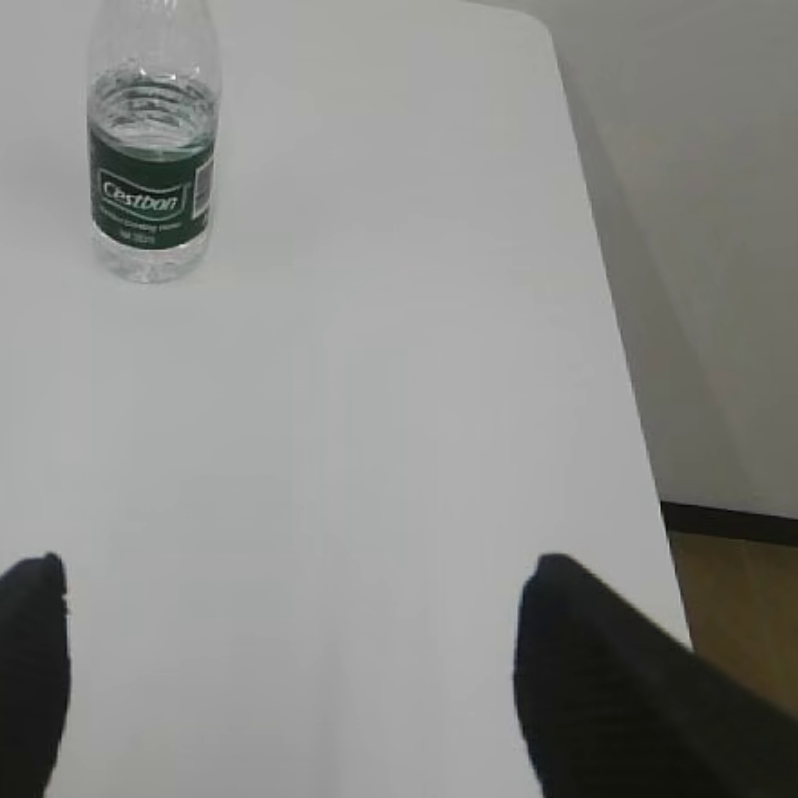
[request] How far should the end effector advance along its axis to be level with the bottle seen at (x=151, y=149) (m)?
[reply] 0.312m.
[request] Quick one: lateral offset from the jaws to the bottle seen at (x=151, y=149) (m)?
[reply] Left by 0.056m.
